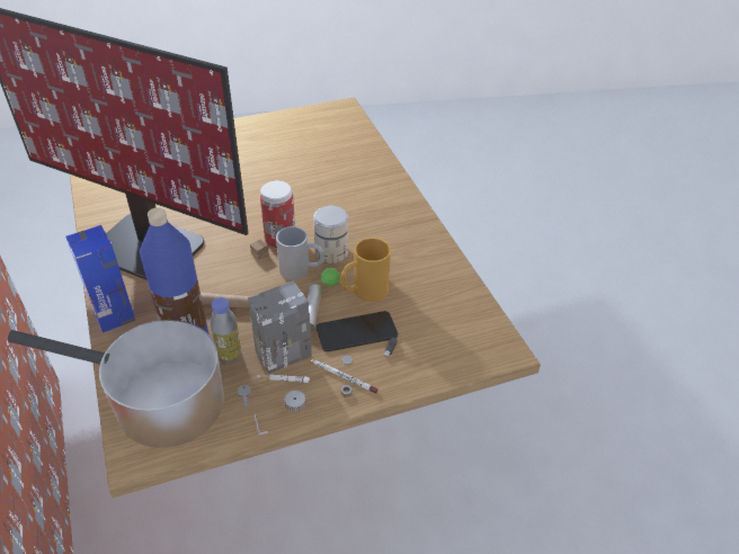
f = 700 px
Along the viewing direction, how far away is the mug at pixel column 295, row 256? Around 1.5 m
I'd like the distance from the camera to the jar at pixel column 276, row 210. Around 1.5 m
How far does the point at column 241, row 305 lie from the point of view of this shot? Around 1.4 m
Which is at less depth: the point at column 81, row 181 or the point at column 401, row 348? The point at column 401, row 348
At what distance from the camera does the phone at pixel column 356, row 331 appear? Around 1.4 m
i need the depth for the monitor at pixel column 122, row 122 Around 1.3 m
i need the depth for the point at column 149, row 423 Around 1.1 m
